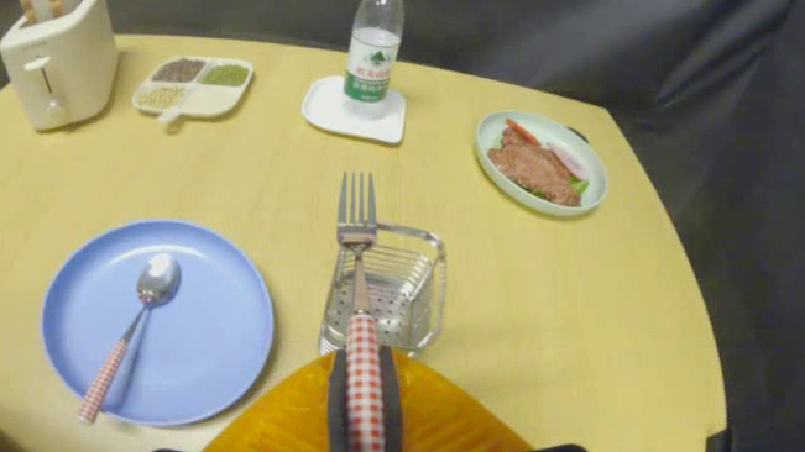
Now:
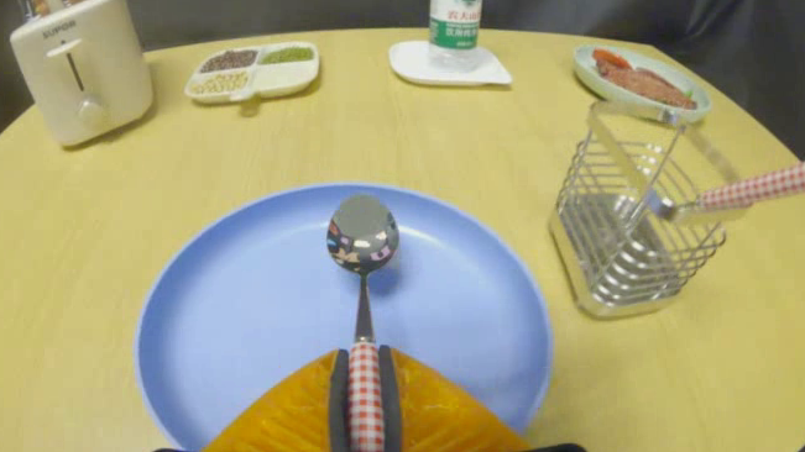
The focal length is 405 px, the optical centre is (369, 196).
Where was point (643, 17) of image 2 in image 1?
[605, 80]
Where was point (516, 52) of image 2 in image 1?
[437, 104]
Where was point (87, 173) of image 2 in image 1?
[46, 156]
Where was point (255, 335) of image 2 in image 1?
[111, 313]
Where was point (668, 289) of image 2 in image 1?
hidden
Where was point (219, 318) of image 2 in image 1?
[95, 297]
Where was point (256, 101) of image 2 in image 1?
[181, 121]
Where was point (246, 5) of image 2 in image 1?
[222, 5]
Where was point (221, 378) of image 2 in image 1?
[87, 334]
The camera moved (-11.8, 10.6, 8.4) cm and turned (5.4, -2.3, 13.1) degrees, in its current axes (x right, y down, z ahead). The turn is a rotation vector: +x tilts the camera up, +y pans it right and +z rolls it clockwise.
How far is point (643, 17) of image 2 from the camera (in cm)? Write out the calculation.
Same point in image 1: (605, 80)
Lens distortion: too large to triangulate
Depth ≈ 60.9 cm
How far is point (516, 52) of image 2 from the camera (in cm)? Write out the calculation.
Same point in image 1: (437, 104)
Lens distortion: too large to triangulate
Depth ≈ 53.3 cm
